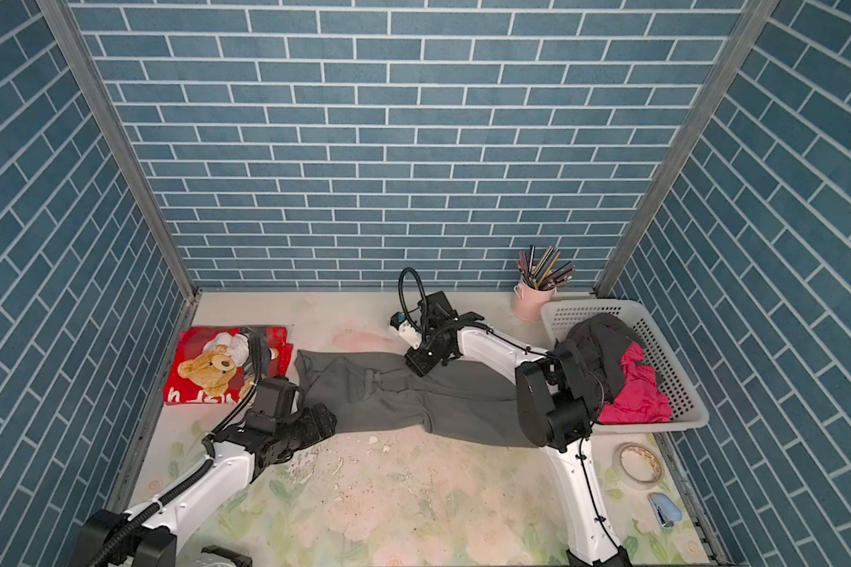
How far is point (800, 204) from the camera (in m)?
0.683
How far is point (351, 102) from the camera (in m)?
0.873
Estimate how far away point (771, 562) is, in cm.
74.5
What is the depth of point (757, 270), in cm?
76.3
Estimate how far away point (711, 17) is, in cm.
76.8
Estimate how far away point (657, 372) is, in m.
0.983
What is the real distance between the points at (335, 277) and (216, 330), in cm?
35.8
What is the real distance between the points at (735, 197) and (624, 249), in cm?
33.6
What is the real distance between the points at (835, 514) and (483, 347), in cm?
55.6
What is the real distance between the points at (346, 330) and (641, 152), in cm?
79.9
